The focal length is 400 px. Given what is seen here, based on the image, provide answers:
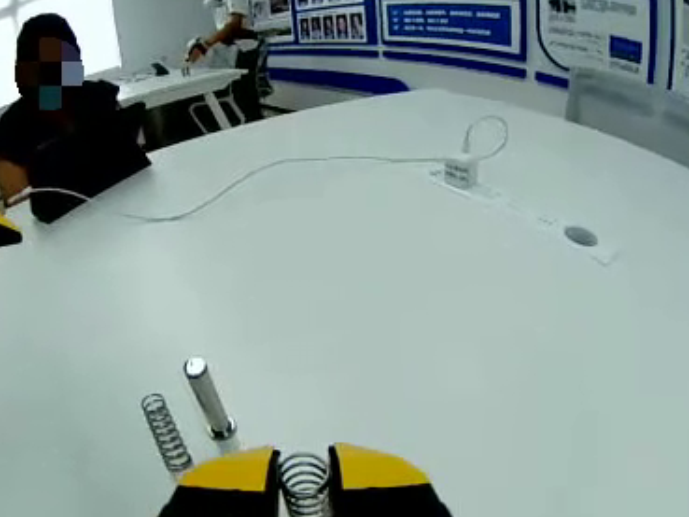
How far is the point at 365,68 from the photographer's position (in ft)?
9.475

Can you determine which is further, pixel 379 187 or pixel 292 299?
pixel 379 187

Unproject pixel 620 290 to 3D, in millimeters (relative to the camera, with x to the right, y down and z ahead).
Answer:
(254, 28, 294)

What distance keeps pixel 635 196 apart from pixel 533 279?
32.6 cm

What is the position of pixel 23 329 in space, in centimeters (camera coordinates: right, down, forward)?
(-29.6, 6.7, 27.1)

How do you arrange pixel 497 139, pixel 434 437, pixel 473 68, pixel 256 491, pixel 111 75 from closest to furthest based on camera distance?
pixel 256 491 < pixel 434 437 < pixel 497 139 < pixel 473 68 < pixel 111 75

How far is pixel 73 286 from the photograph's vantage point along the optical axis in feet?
1.076

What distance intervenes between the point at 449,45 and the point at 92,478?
2648mm

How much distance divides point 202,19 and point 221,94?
2.571m

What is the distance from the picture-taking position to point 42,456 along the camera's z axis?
171mm

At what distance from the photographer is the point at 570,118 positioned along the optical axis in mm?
833

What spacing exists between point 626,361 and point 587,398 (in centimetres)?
5.6

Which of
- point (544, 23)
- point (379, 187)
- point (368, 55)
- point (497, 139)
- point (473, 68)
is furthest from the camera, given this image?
point (368, 55)

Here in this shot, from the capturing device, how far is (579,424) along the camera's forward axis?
194 millimetres

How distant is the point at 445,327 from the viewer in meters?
0.273

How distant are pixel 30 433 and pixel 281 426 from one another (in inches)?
7.01

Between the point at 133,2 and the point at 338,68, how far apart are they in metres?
2.563

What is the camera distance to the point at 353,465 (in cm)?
8.9

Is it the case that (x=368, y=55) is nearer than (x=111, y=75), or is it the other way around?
(x=368, y=55)

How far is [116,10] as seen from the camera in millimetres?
3147

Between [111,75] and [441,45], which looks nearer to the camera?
[441,45]

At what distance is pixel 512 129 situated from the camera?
0.716m

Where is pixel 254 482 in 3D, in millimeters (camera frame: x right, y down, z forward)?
(-19, 51, 78)
